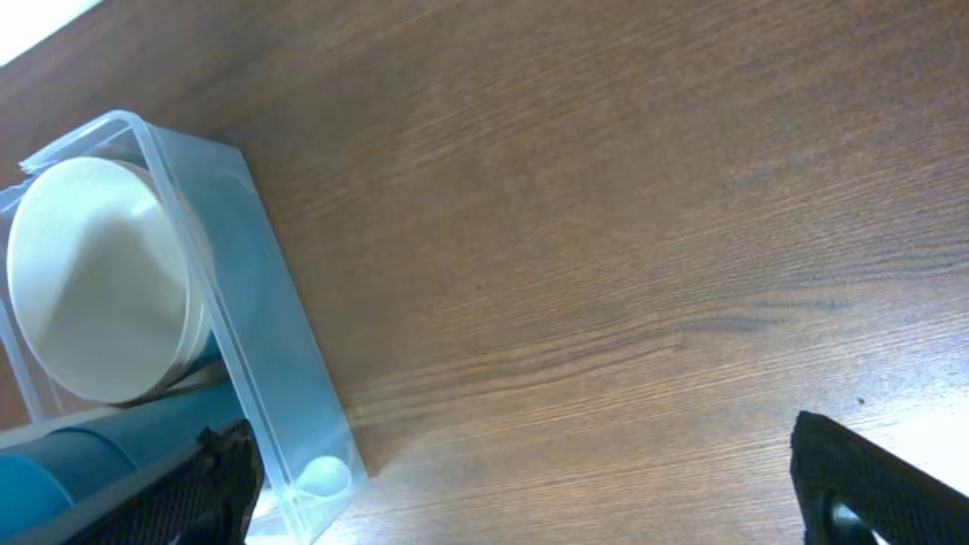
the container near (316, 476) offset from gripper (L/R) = left: 5.3 inches
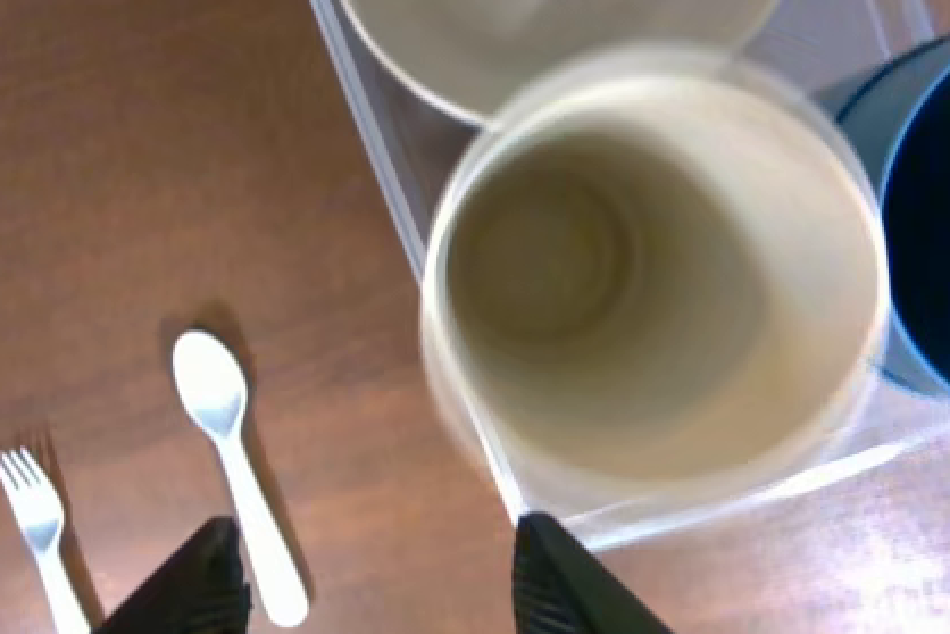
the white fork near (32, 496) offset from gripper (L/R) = left: 7.3 inches
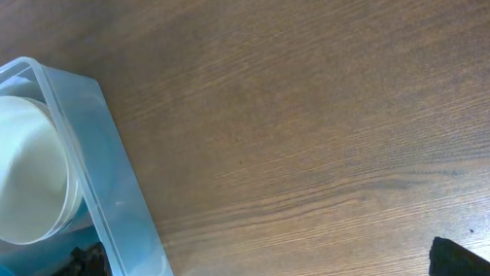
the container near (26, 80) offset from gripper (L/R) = left: 10.3 inches
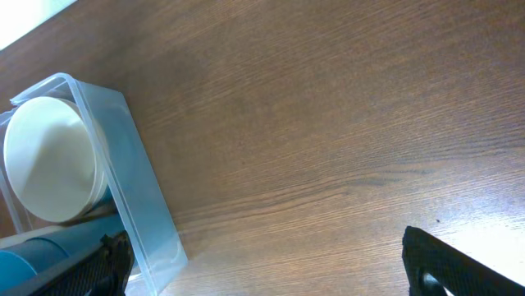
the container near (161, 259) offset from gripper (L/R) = left: 5.3 inches
